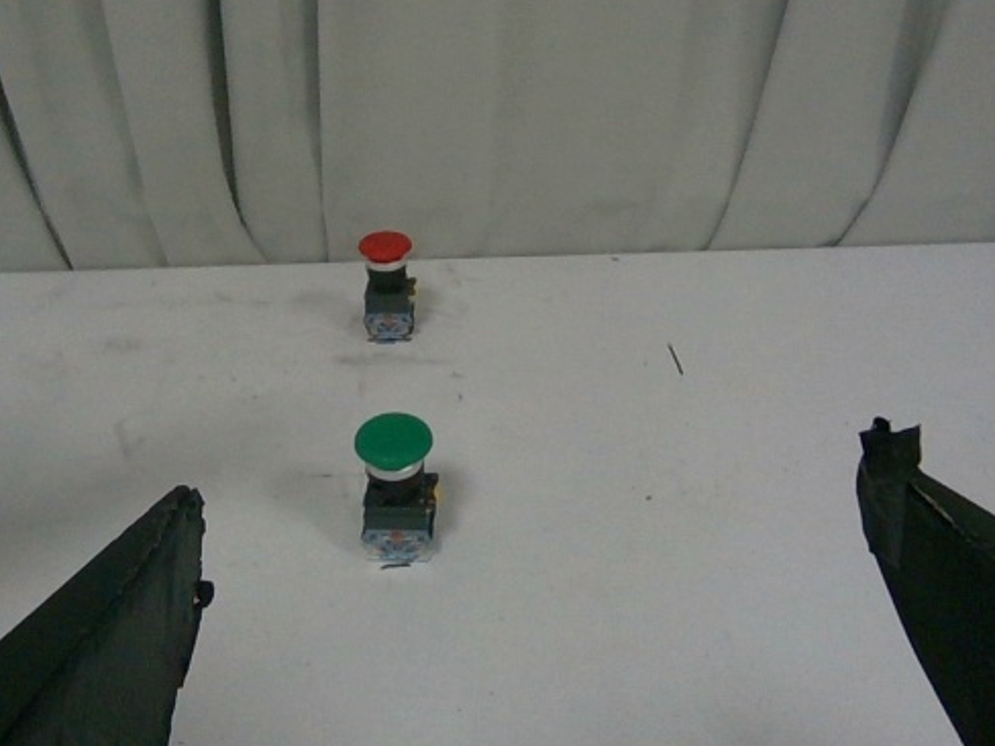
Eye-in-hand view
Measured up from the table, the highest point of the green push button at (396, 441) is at 3.1 in.
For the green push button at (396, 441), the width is 1.5 in.
